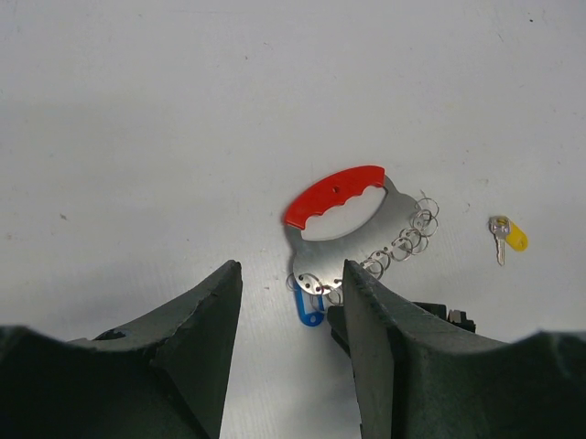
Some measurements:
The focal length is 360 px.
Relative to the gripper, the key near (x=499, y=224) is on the right.
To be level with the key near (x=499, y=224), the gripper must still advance 6.6 in.
